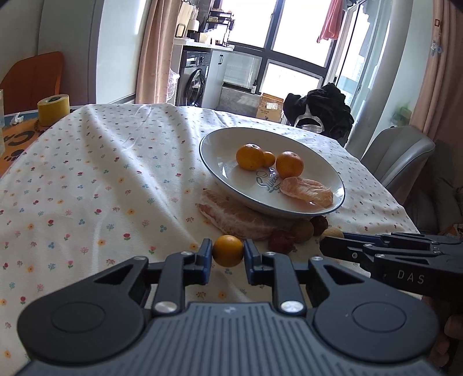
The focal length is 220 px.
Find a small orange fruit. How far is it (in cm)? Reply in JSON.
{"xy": [249, 156], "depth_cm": 29.4}
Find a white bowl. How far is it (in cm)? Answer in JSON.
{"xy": [254, 188], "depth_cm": 27.8}
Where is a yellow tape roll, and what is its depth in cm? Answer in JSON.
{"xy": [53, 108], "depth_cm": 31.2}
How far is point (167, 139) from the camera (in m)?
0.347
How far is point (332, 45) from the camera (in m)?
1.967
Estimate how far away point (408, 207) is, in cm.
103.0
